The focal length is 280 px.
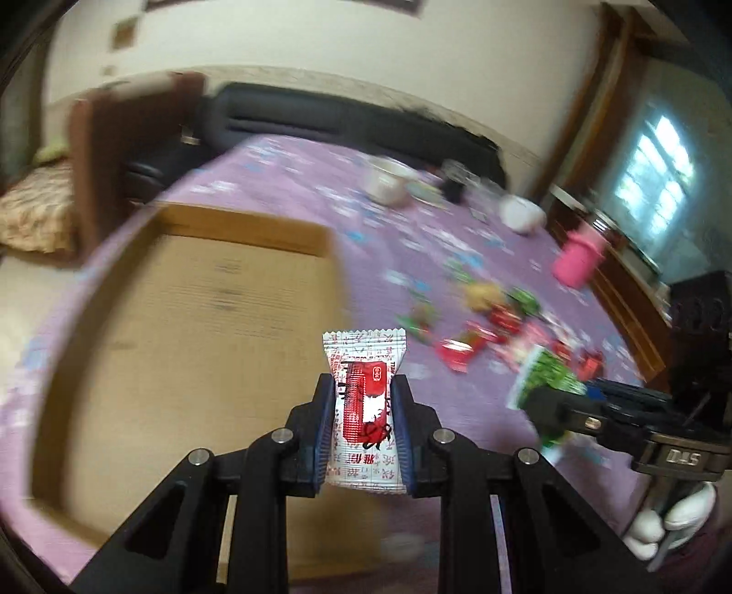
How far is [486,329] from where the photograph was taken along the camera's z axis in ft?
0.987

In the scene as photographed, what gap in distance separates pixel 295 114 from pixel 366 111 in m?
0.368

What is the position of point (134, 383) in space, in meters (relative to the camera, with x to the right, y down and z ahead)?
(-0.154, 0.049, 0.139)

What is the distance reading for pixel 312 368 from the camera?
0.203m

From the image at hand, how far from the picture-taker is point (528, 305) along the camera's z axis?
33.4 cm

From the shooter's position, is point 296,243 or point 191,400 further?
point 296,243

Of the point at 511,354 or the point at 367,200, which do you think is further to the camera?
the point at 367,200

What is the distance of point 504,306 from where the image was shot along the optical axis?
30.4 centimetres

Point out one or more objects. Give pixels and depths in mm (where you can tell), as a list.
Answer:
- green bag (545, 379): 136 mm
- pink bottle (579, 258): 449 mm
- shallow cardboard box (192, 320): 191 mm
- brown chair (133, 151)

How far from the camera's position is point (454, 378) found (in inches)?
9.50

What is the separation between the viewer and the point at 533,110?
48.82 inches

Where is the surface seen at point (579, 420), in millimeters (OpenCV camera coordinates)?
(105, 53, 98)

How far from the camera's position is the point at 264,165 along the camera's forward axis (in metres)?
0.442

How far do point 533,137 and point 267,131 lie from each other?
1.667 m

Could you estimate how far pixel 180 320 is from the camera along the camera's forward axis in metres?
0.186

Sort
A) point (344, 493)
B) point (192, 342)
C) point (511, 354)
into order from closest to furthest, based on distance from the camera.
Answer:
1. point (344, 493)
2. point (192, 342)
3. point (511, 354)

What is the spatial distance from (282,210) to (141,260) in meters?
0.192

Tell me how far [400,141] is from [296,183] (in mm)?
1150
